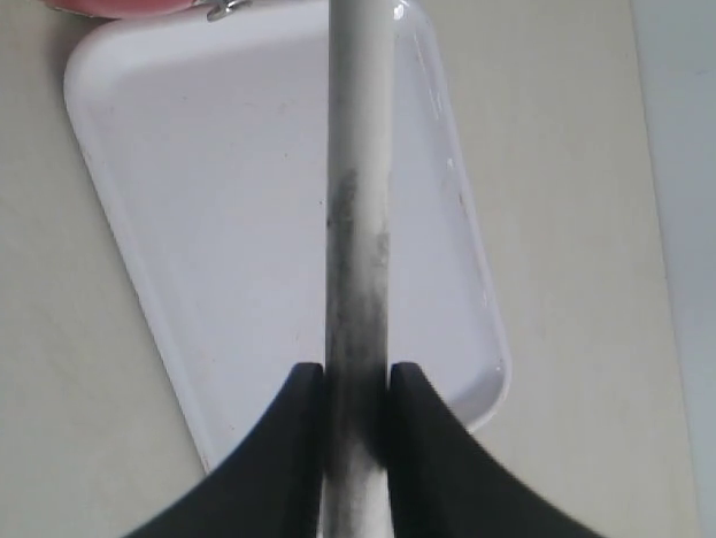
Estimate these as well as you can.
**distance camera point (168, 169)
In cm, please. Answer in a sentence.**
I'd estimate 25.7 centimetres.

**Tell me how far into the scene point (430, 206) sits, measured from the camera. In cm, please. Tell me briefly.**
33.9 centimetres.

**Point (255, 378) is further than point (70, 353) by how much? In cm, please. Tell me briefly.**
About 4.5 centimetres further away.

**Along the viewing direction, how far away is point (554, 416)? In cm, please. Tell me briefly.**
41.2 centimetres from the camera.

